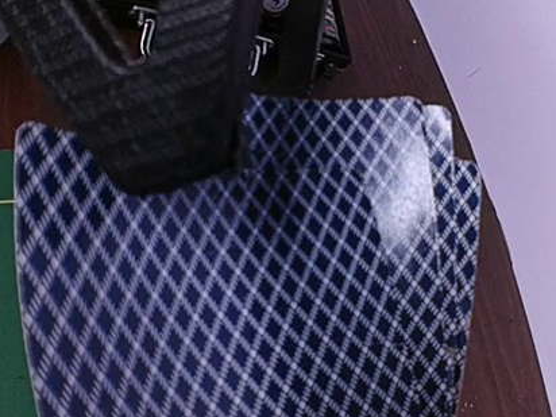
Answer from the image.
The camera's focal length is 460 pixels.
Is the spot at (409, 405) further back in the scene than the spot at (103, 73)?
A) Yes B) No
A)

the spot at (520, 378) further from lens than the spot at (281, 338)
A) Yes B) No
A)

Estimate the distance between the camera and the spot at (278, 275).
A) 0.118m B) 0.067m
B)

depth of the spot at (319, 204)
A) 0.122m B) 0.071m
B)

